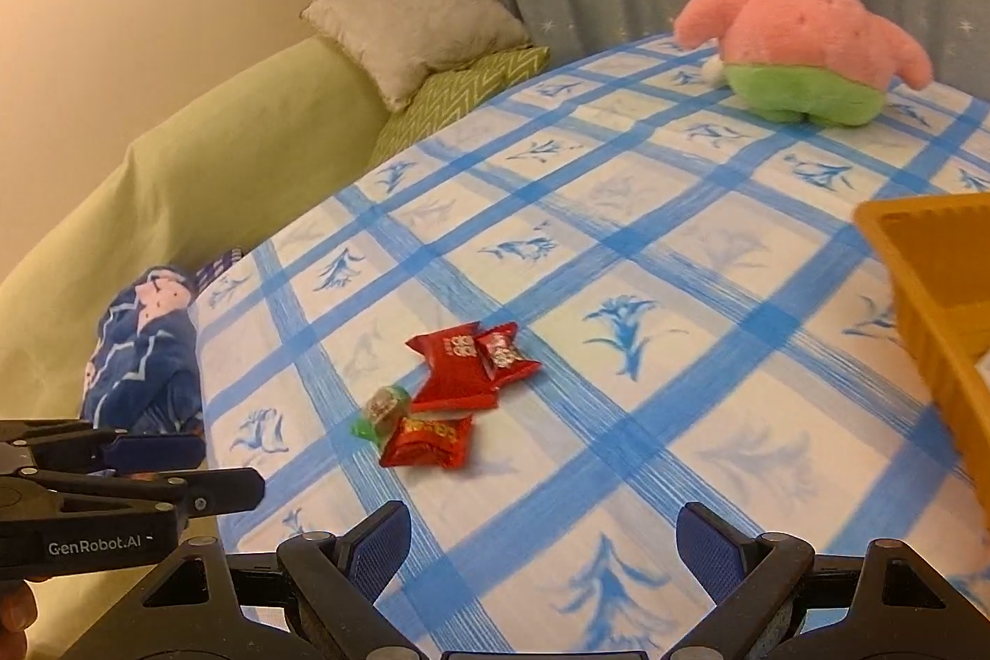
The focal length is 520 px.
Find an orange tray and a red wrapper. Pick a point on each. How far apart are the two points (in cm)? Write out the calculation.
Orange tray: at (963, 261), depth ≈ 22.0 cm
Red wrapper: at (504, 361), depth ≈ 28.0 cm
Gap across the image ≈ 26.7 cm
Depth gap = 28.0 - 22.0 = 6.0 cm
Straight-line distance = √(gap across the image² + depth gap²) = √(26.7² + 6.0²) = 27.4 cm
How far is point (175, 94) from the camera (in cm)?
97.4
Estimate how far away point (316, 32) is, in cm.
107.1
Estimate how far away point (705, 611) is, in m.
0.189
